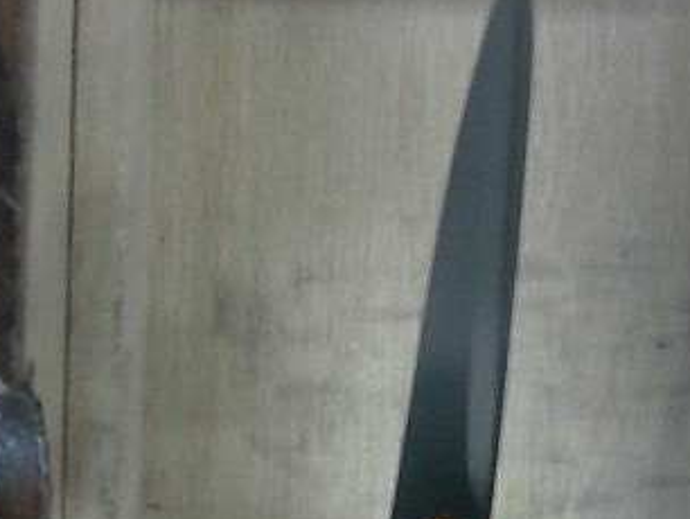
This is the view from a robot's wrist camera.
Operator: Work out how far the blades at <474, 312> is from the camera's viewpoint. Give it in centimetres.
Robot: Approx. 15.2 centimetres
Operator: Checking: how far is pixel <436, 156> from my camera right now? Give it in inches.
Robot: Approx. 9.1 inches
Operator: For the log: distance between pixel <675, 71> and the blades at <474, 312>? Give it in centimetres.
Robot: Approx. 11.3 centimetres
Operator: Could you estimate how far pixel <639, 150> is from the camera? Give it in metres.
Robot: Approx. 0.236 metres
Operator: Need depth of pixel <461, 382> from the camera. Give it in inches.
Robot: Approx. 5.9 inches
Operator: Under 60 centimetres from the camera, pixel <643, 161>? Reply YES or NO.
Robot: YES
